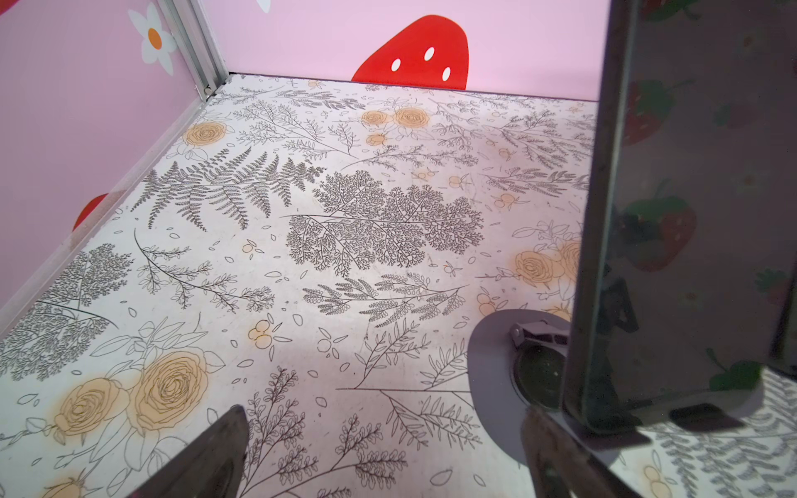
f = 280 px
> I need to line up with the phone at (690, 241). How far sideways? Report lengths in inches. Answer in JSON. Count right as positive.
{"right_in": 3.5}
